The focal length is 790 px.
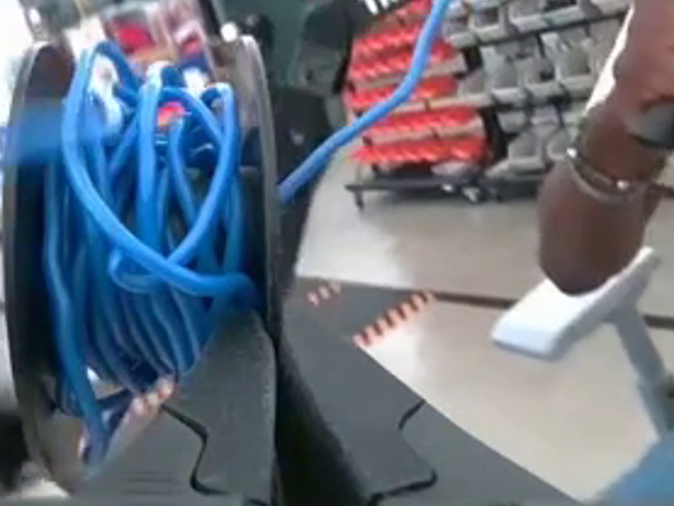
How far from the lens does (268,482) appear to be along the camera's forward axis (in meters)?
0.062

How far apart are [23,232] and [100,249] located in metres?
0.012

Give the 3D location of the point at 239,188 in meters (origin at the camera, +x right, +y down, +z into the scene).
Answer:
(-0.014, -0.009, 0.115)

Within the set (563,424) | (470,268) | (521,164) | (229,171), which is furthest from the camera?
(521,164)

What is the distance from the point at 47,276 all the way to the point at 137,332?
0.055ft

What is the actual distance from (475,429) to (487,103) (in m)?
1.941

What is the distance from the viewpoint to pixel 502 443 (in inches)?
84.14

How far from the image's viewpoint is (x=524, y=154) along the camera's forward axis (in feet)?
12.152

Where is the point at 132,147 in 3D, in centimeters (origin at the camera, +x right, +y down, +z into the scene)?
(-3.2, -1.6, 11.9)

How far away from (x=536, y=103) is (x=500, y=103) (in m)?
0.166

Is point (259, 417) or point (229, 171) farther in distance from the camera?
point (229, 171)

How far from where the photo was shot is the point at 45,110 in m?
0.118

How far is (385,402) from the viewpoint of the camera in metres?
0.075

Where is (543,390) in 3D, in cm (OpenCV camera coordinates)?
(55.3, 37.3, 231.6)

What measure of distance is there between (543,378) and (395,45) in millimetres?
2072

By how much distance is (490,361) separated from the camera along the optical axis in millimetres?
2532

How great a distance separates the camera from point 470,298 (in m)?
2.995

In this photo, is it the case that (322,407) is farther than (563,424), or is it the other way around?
(563,424)

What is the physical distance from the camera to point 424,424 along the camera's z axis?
71 millimetres

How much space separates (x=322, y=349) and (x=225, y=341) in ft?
0.035

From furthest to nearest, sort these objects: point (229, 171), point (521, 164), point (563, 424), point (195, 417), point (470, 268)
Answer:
1. point (521, 164)
2. point (470, 268)
3. point (563, 424)
4. point (229, 171)
5. point (195, 417)

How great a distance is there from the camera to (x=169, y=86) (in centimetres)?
12.2

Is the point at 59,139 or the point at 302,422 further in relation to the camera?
the point at 59,139
